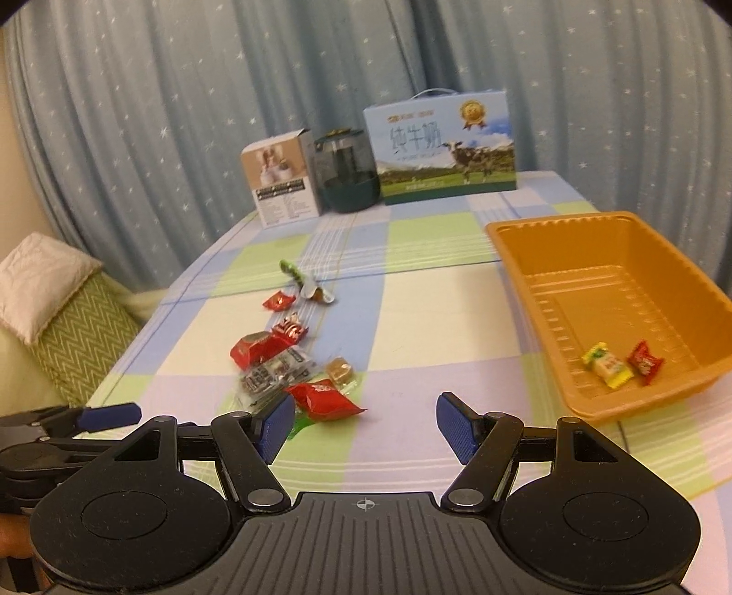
The yellow candy at (606, 365) has a depth from the camera of 24.0cm.
Depth comparison of the spot at (435, 375) and the orange tray at (540, 247): the farther is the orange tray at (540, 247).
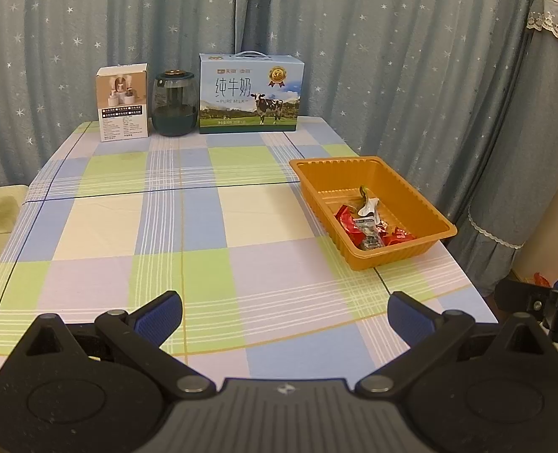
The spot at (135, 304) has a depth from the camera of 38.0cm.
Depth comparison of the spot at (252, 103) and the desk at (210, 220): the farther is the spot at (252, 103).
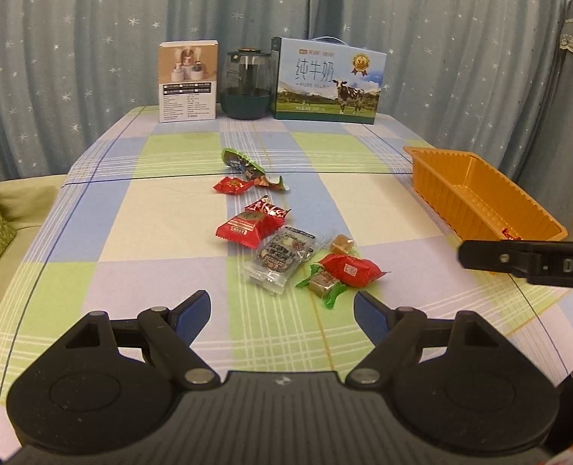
The jar at (247, 85) has a depth from the camera of 58.1cm.
Depth comparison of the green wrapper at (240, 162) and the checked cloth at (157, 213): the farther is the green wrapper.
